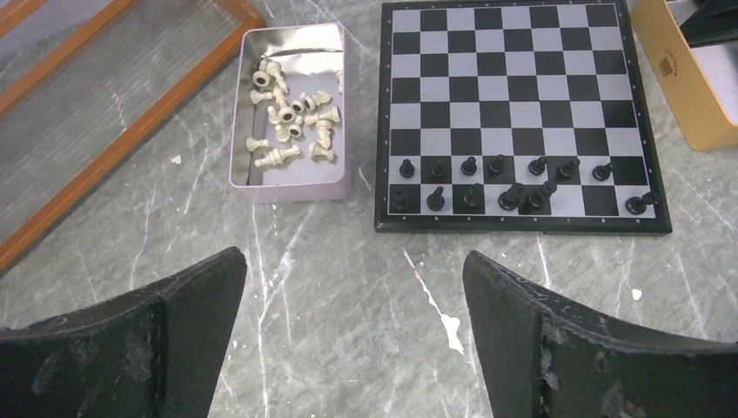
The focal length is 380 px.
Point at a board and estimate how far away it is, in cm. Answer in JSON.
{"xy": [513, 88], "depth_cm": 40.6}
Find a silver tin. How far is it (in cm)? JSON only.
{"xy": [291, 188], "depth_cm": 36.7}
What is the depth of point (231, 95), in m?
0.46
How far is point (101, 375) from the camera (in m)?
0.07
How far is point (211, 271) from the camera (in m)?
0.12
